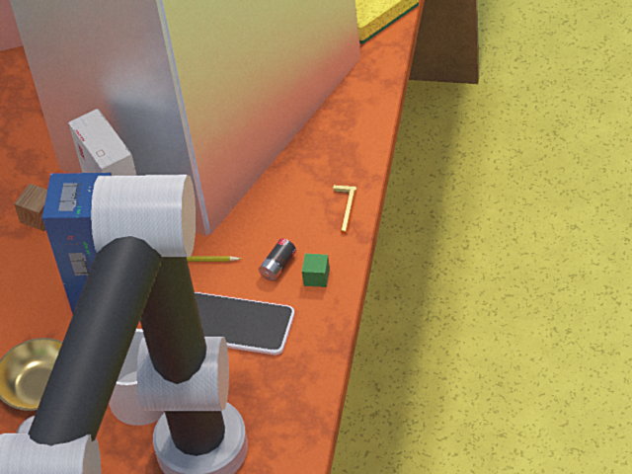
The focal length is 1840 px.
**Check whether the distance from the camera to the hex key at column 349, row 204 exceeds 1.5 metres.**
Yes.

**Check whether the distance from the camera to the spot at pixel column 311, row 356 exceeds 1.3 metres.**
Yes.

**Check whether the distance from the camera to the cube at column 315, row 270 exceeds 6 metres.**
No.

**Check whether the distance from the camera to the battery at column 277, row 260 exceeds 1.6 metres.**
Yes.

